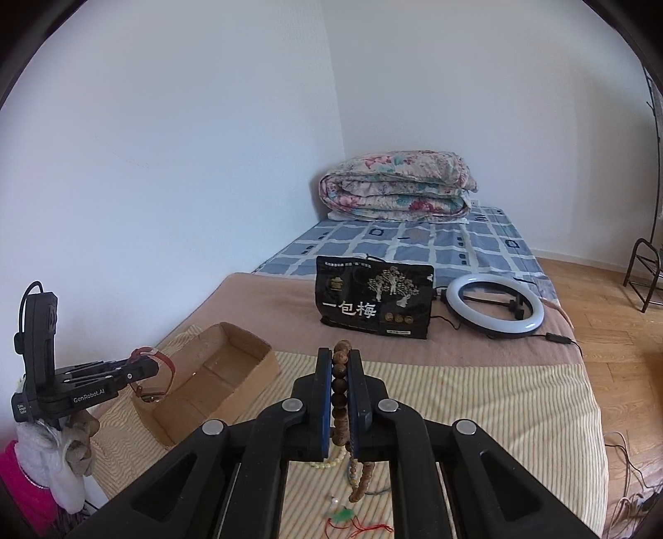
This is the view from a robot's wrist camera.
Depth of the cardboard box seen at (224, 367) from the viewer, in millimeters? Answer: 458 mm
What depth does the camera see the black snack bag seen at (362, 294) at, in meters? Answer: 0.499 m
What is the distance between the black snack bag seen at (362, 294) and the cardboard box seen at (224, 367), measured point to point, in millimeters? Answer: 313 mm
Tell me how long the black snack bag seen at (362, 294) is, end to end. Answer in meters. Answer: 0.235 m
